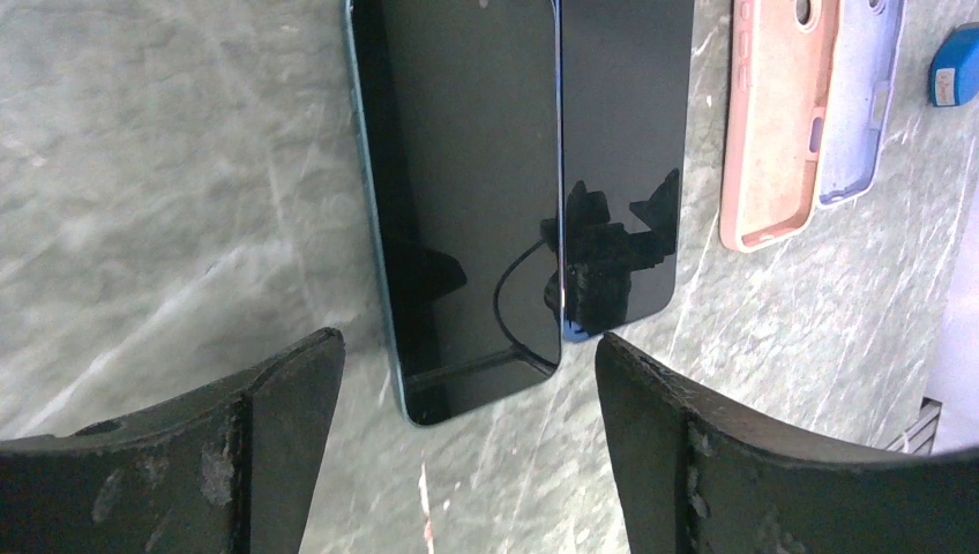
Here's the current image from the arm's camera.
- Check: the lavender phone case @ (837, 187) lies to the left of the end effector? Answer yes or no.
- No.
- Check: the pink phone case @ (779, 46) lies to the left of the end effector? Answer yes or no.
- No.
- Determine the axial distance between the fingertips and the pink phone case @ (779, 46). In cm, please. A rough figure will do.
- About 17 centimeters.
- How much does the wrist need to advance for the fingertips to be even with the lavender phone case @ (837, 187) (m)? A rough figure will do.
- About 0.17 meters.
